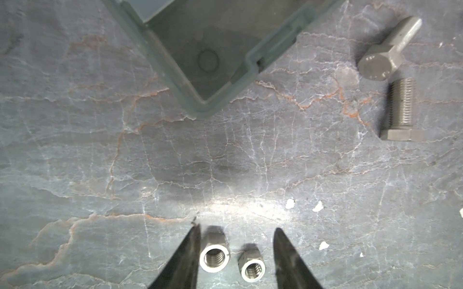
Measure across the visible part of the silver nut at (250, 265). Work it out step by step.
Real size ≈ 2.1 cm
Edge pixels: (239, 269), (263, 262)
Size in the image = √((263 − 239)² + (269 − 262)²) = 25 px
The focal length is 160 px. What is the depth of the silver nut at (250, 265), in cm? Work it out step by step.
Distance = focal length × real size / size in the image = 160 × 2.1 / 25 = 13.4 cm
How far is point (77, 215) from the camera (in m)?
0.118
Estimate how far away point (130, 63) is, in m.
0.109
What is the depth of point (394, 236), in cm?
17.5
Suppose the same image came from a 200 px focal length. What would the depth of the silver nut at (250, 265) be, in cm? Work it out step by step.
Distance = focal length × real size / size in the image = 200 × 2.1 / 25 = 16.8 cm
